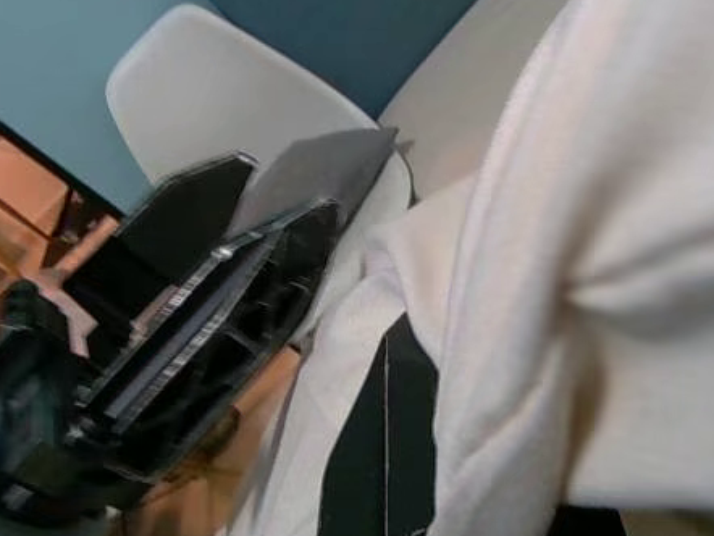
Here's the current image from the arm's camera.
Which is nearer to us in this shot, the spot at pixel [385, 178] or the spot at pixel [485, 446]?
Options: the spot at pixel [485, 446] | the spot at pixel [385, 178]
the spot at pixel [485, 446]
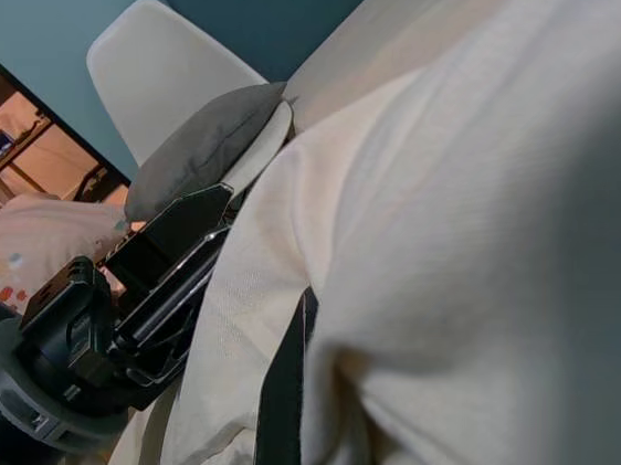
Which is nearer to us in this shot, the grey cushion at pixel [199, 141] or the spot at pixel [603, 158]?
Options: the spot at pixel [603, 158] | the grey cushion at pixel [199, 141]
the spot at pixel [603, 158]
